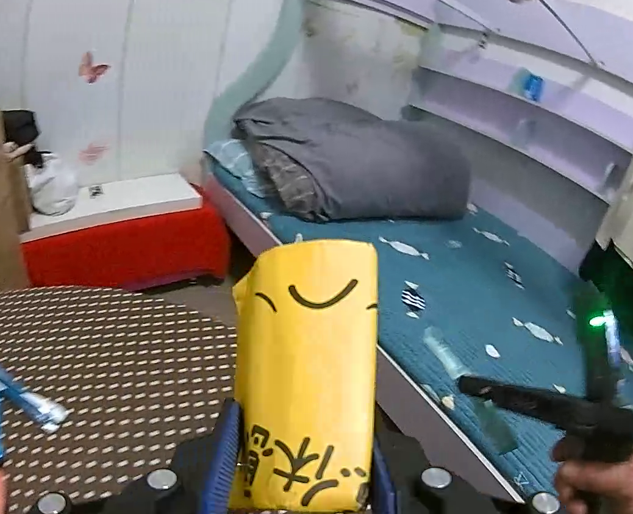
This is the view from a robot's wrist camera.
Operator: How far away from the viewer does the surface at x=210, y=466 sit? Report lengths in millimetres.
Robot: 73 millimetres.
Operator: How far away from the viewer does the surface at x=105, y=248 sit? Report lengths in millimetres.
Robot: 1161 millimetres.
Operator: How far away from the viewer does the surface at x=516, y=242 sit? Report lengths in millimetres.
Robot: 1533 millimetres.
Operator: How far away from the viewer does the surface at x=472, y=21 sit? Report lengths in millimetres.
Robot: 1569 millimetres.
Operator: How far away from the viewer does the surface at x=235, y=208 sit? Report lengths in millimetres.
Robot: 1392 millimetres.
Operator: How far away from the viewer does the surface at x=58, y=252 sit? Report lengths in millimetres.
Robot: 1048 millimetres.
